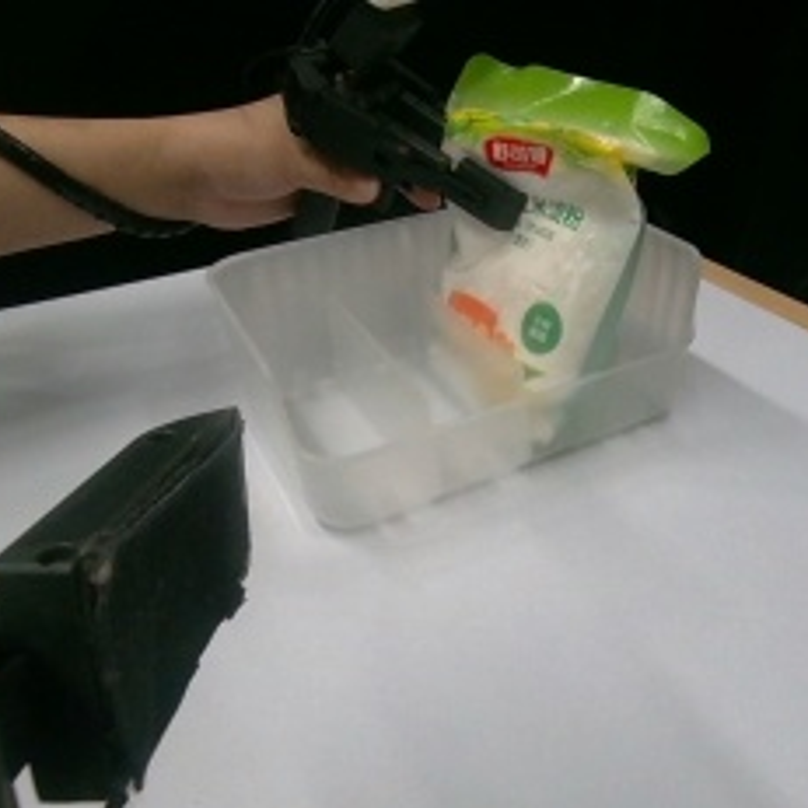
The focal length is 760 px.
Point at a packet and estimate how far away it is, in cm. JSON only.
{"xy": [557, 131], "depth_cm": 35.2}
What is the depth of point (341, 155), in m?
0.385
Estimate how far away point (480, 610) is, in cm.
32.0
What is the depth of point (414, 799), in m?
0.254
